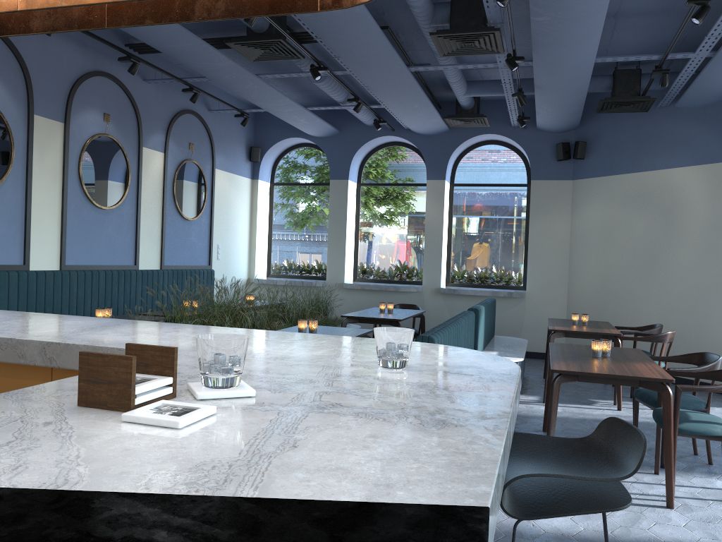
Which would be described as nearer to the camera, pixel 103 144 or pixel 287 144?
pixel 103 144

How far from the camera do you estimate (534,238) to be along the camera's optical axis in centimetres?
940

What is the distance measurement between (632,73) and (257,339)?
6.97 metres

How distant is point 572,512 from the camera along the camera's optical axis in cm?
158

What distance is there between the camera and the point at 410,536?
0.84 meters

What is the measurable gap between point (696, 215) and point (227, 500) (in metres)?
7.91

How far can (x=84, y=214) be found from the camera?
6849mm

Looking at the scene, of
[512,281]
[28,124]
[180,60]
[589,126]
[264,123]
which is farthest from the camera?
[264,123]

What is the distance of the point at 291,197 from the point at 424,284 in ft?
9.58

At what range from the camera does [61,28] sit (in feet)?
7.74

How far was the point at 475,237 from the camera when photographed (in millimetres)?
10145

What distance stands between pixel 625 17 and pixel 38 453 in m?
6.80

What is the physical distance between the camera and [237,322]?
5742 mm

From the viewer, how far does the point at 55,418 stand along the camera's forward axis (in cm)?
105

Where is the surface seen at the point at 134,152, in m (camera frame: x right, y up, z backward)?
(-2.77, 1.44, -7.63)

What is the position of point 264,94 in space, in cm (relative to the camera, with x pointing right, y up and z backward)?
(-120, 221, -781)

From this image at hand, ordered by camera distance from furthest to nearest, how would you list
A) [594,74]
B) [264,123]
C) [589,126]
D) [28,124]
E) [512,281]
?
[264,123], [512,281], [589,126], [594,74], [28,124]

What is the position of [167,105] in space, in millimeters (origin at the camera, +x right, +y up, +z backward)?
(-2553, 2181, -8249)

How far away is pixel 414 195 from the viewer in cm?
1043

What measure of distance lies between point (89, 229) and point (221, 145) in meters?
3.20

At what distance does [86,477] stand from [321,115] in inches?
393

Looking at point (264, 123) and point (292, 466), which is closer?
point (292, 466)

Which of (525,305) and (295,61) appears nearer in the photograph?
(295,61)
